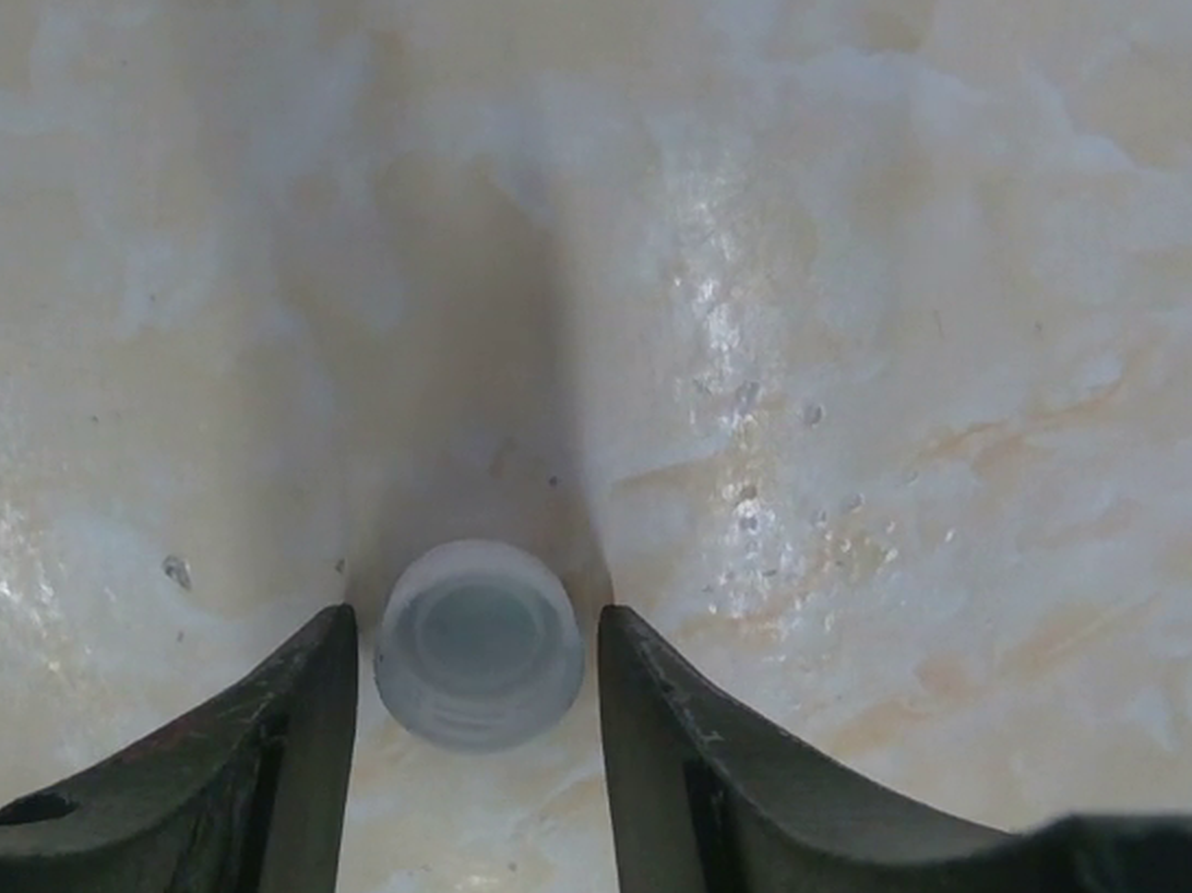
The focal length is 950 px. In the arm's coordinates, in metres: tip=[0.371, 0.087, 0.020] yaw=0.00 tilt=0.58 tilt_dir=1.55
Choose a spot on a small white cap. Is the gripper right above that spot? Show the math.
Small white cap: at (479, 649)
Going straight down, the gripper lands at: (477, 621)
Error right in the picture ≈ 0.000 m
Error up in the picture ≈ -0.003 m
Picture right, in the arm's axes = (cos(yaw), sin(yaw)) = (cos(0.00), sin(0.00)) = (1.000, 0.000)
Picture up, in the arm's axes = (-sin(yaw), cos(yaw)) = (0.000, 1.000)
Move = error right × picture right + error up × picture up = 0.000 × (1.000, 0.000) + (-0.003) × (0.000, 1.000) = (0.000, -0.003) m
Target = tip + move = (0.371, 0.087) + (0.000, -0.003) = (0.371, 0.084) m
Length of the move = √(0.000² + (-0.003)²) = 0.003 m
Lined up (within 0.02 m)? 0.003 < 0.02, so yes
